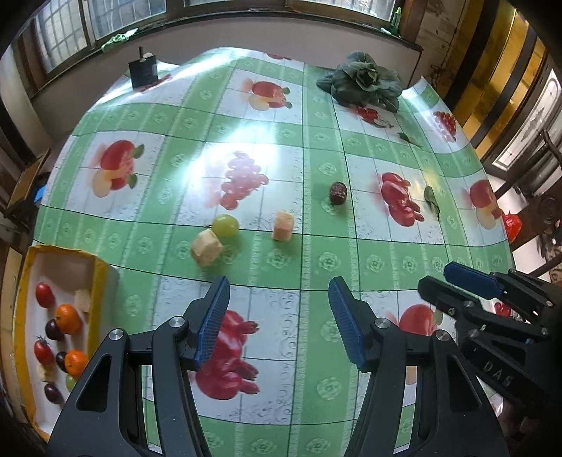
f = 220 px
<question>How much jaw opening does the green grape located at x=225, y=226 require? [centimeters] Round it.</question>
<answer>3 cm</answer>
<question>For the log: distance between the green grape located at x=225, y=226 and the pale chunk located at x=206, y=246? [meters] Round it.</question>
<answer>0.03 m</answer>
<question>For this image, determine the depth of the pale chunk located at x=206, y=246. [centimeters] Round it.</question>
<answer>19 cm</answer>
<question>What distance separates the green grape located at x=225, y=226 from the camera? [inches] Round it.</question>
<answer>8 in</answer>
